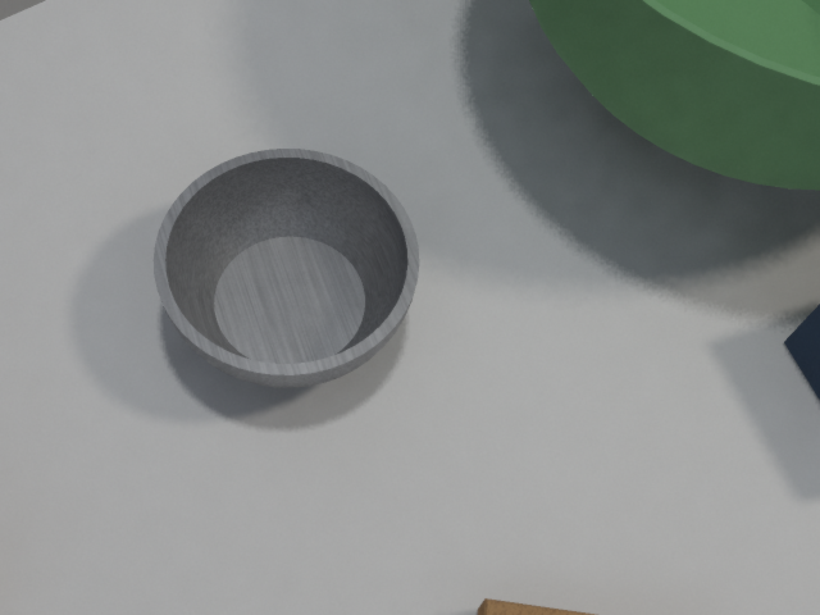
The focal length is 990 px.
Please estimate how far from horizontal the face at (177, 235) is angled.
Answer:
83 deg
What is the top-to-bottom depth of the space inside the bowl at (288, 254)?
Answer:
3.2cm
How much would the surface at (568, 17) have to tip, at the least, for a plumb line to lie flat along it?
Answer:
10 deg
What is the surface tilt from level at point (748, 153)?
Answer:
73 deg
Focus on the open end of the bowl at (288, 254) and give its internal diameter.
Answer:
8.1cm
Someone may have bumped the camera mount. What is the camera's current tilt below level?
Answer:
61 deg
